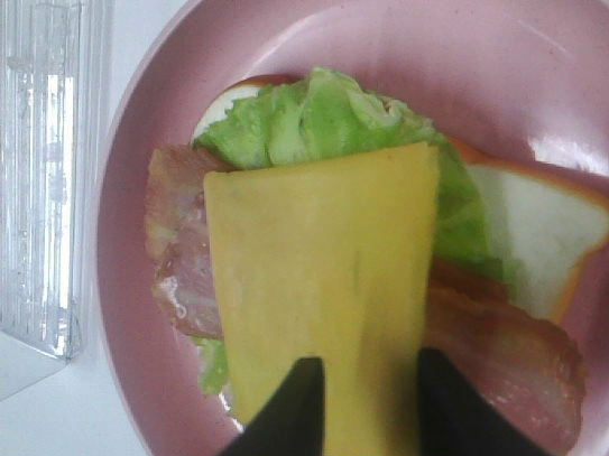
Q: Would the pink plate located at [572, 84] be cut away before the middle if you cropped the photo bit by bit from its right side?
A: yes
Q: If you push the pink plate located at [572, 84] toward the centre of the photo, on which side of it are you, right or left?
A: right
